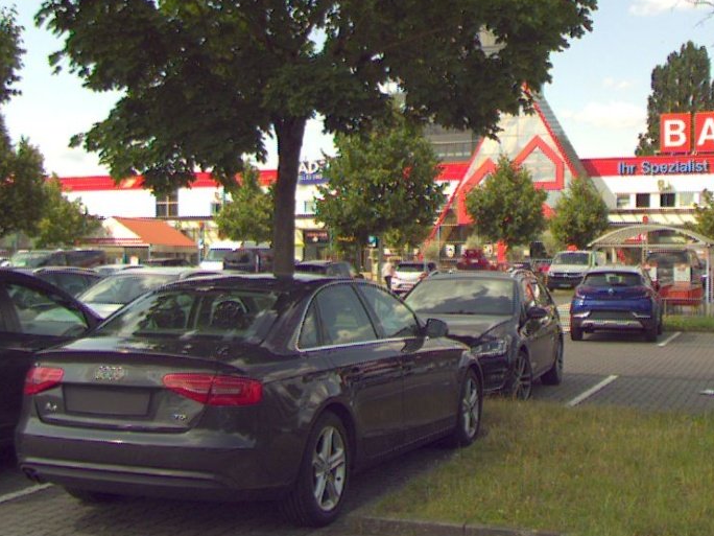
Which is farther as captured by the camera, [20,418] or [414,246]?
[414,246]

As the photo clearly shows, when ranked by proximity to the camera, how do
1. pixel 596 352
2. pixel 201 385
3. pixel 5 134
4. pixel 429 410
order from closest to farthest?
pixel 201 385, pixel 429 410, pixel 596 352, pixel 5 134

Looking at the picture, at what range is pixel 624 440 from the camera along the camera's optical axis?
761 cm

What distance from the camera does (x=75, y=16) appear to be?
29.6 ft

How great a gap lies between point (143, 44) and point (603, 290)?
47.6 ft

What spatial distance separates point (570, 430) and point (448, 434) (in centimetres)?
99

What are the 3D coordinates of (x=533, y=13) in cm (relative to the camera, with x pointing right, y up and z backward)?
(145, 202, -847)

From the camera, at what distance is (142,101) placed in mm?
9792

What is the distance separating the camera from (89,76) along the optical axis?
9.29 metres

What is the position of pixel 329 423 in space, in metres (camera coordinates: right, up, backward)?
(-0.17, -0.89, -6.15)

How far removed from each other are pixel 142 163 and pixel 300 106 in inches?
134

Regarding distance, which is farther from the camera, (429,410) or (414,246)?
(414,246)

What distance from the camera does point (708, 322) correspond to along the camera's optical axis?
24750 millimetres

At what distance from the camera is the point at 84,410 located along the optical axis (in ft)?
18.0

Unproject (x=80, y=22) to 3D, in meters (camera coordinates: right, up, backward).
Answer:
(-2.36, 2.01, -8.71)

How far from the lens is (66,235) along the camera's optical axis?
53966 mm

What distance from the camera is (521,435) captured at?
8180 mm

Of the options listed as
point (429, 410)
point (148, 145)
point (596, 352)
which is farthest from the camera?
point (596, 352)

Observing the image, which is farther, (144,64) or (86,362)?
(144,64)

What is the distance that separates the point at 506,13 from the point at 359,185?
19.4 m

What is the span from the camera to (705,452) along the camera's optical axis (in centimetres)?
707

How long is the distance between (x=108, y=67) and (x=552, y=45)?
13.1 feet

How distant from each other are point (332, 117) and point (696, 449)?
3.98 m
